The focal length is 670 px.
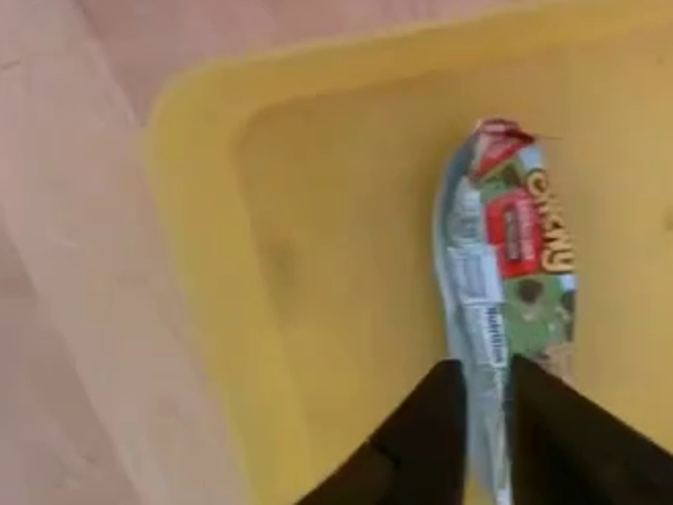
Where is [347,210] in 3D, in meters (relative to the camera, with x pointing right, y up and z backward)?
(0.004, 0.013, -0.209)

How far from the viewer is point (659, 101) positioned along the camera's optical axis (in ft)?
0.674

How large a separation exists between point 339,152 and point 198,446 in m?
0.107

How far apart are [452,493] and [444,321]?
155 mm

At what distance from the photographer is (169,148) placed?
0.202 meters

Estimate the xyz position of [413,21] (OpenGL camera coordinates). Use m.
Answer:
(0.023, 0.068, -0.197)

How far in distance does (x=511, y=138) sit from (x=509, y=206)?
0.020m

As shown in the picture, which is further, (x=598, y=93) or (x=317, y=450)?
(x=317, y=450)

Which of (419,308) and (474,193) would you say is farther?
(419,308)

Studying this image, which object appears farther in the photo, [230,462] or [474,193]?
[230,462]

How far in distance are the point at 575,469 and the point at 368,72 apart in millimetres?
156

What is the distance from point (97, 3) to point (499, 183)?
0.121 m

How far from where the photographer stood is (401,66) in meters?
0.200

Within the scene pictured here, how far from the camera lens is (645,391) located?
0.229 metres

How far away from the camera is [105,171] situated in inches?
8.01

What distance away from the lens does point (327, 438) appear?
0.226m

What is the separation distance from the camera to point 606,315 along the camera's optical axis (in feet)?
0.725

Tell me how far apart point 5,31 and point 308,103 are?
3.29 inches

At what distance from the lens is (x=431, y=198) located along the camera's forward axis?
209mm

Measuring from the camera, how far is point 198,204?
20.7 centimetres

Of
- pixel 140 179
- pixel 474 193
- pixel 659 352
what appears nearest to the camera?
pixel 474 193

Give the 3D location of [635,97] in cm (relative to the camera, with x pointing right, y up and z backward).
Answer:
(9.6, 5.0, -20.5)

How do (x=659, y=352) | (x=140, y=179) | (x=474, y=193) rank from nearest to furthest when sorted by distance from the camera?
(x=474, y=193) < (x=140, y=179) < (x=659, y=352)
